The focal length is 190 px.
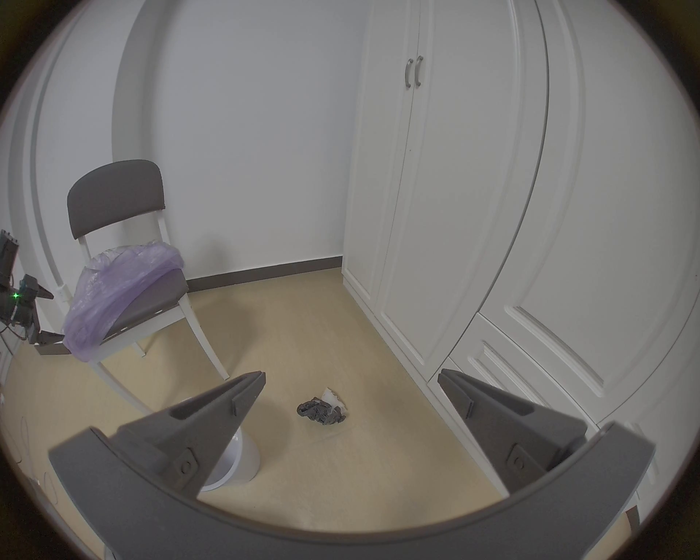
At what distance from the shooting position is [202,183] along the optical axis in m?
0.745

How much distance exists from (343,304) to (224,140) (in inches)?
42.70

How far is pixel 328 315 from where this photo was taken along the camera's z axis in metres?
0.993

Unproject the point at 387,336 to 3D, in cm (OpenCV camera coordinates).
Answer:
(17.3, 25.8, 84.1)

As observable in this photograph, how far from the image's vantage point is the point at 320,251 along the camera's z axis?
50.88 inches

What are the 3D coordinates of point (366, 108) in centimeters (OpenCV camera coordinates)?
(7.4, -73.8, 63.3)

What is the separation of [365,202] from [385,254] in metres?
0.261

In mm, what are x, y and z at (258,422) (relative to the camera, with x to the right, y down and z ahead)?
(-309, 480, 508)

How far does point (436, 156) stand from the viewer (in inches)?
16.98

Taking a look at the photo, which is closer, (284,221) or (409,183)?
(409,183)

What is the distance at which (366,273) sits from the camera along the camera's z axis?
90.4 cm

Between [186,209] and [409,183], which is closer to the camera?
[409,183]

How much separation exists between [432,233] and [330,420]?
62.9 cm

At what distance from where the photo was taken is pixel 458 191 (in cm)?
40.4

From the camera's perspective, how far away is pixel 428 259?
1.788 feet

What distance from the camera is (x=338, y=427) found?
53.7 cm

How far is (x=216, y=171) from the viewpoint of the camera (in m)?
0.748

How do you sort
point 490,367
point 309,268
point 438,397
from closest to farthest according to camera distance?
point 490,367
point 438,397
point 309,268

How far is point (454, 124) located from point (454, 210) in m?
0.228

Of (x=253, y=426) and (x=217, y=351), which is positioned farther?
(x=217, y=351)

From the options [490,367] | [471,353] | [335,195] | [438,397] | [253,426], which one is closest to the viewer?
[490,367]

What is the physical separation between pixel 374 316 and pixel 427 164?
0.695 m

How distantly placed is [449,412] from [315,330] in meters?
0.668
